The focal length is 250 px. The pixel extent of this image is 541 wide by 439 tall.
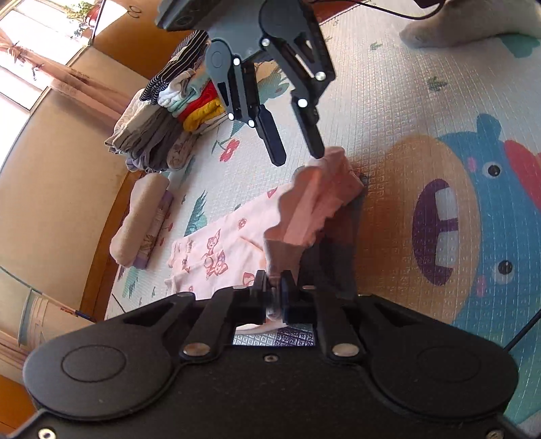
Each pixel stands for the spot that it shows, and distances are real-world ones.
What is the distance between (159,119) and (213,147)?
0.781 feet

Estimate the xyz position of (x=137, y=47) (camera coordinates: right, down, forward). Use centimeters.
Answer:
(-96.4, -122.3, 130.2)

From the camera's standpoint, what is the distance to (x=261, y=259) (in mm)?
251

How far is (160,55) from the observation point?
1.380 m

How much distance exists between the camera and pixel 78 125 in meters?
1.269

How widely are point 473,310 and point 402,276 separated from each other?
60 millimetres

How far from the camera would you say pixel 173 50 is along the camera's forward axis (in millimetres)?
1327

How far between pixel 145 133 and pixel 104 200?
109.7 cm

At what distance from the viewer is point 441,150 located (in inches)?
6.69

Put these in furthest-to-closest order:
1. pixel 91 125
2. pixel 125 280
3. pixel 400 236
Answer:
pixel 91 125 → pixel 125 280 → pixel 400 236

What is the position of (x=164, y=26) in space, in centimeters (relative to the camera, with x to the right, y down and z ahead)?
(-9.6, -17.1, 16.1)

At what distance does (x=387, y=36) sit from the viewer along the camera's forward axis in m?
0.279

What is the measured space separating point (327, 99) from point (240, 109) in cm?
14.6

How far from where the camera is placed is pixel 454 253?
136mm

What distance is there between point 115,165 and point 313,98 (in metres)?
1.730

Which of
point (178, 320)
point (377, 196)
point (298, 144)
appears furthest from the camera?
point (298, 144)

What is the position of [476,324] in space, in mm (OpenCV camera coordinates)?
(126, 65, 106)

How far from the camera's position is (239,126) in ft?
1.686

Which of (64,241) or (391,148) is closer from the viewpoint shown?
(391,148)

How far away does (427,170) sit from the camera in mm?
175

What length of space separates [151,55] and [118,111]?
48.4 centimetres

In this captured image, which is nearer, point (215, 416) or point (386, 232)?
point (215, 416)

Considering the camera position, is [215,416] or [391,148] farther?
[391,148]
